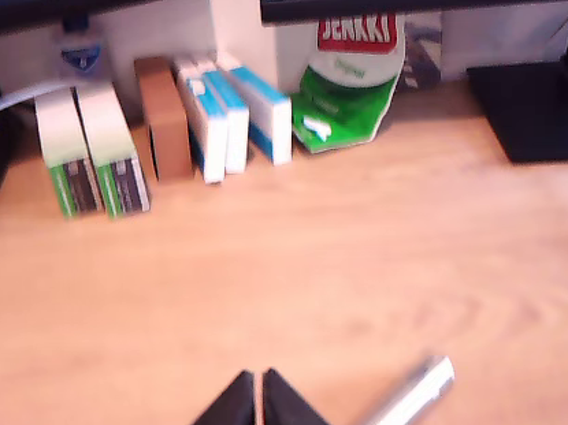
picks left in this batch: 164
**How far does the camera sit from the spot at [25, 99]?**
Approx. 0.523m

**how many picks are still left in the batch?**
There are 164 picks left in the batch.

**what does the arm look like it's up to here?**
It seems to be reaching toward small items on a wooden table, though the exact task isn't clear.

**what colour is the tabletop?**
light wood brown

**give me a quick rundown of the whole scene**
A wooden surface has a row of small boxes at the back left, with a green and white Jenkki bag next to them. A dark flat object sits at the back right, and a whitish stick-like item lies near the front. The dark tips of what looks like a gripper show at the bottom edge, and the picture is a bit blurry.

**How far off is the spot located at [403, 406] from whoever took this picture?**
Approx. 0.284m

